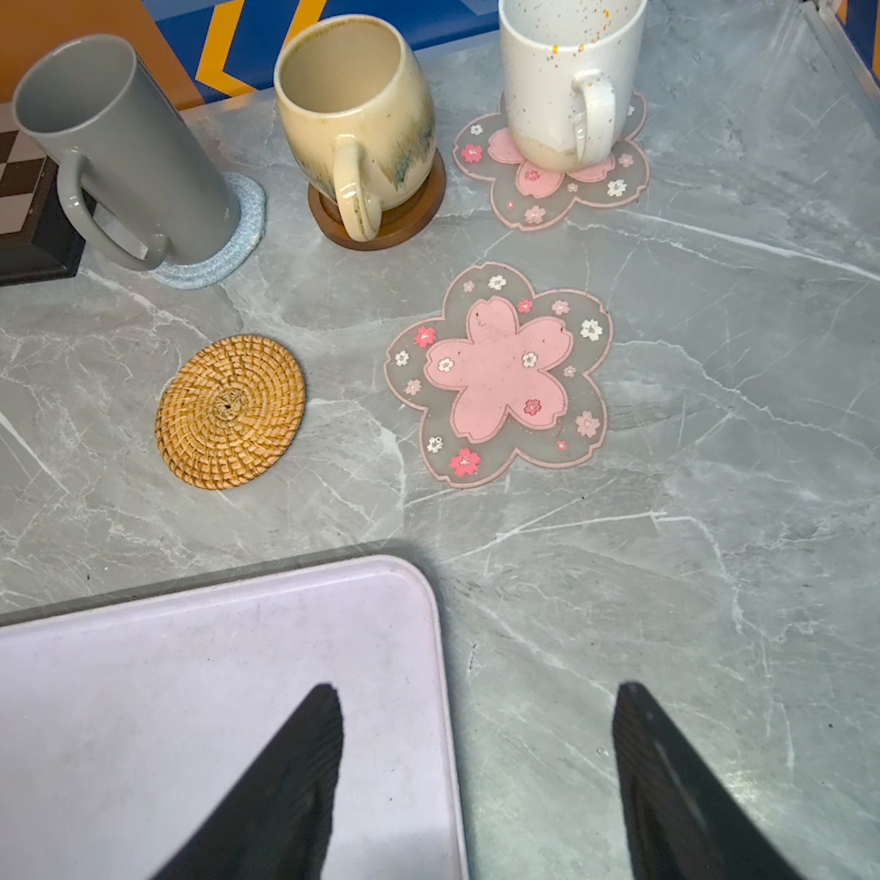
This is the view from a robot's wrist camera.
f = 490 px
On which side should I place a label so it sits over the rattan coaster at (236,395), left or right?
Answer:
left
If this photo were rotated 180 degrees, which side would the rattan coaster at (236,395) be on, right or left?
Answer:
right
